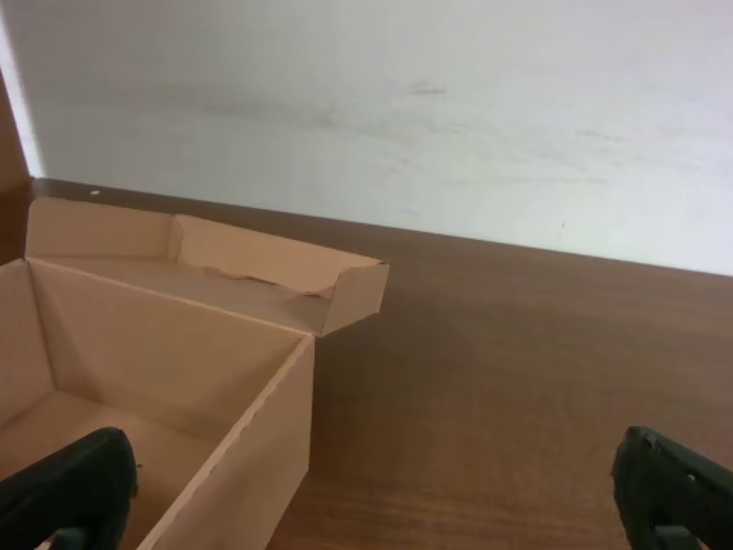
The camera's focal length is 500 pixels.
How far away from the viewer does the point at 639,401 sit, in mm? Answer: 379 mm.
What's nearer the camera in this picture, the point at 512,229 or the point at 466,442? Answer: The point at 466,442.
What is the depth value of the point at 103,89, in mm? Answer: 631 mm.
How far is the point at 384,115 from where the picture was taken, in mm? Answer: 582 mm.
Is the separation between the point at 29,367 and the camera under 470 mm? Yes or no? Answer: Yes.
